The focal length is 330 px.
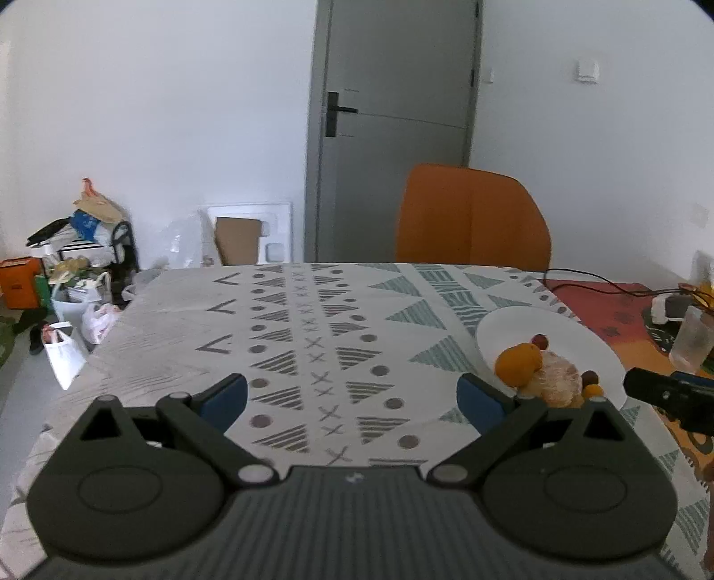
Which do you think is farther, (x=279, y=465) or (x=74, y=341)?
(x=74, y=341)

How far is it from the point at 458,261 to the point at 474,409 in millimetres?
776

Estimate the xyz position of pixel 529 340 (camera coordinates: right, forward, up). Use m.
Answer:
(0.225, 0.382, -0.055)

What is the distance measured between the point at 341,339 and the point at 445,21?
1819 millimetres

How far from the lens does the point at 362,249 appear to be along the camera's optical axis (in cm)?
183.2

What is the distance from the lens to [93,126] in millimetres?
1198

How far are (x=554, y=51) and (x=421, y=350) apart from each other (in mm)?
1347

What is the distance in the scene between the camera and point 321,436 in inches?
10.48

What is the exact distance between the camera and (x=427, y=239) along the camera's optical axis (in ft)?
2.541

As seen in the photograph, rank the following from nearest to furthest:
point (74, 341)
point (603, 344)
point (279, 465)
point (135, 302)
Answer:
point (279, 465) < point (603, 344) < point (135, 302) < point (74, 341)

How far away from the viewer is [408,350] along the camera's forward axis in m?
0.371

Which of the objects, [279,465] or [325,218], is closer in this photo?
[279,465]

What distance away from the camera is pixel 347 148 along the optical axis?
5.101 ft

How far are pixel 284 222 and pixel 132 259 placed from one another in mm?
912

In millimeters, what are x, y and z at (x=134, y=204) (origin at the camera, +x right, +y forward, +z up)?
(-1203, 1474, 511)

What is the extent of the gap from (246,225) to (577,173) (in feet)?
4.994

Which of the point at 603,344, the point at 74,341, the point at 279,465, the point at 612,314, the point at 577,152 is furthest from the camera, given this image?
the point at 74,341

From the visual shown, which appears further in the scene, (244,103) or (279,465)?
(244,103)

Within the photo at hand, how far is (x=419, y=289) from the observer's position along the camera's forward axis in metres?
0.502

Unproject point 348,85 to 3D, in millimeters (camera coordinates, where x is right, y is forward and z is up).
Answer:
(-27, 1392, 1041)

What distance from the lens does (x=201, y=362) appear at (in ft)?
1.066

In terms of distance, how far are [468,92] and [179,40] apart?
61.10 inches

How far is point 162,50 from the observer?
3.637ft
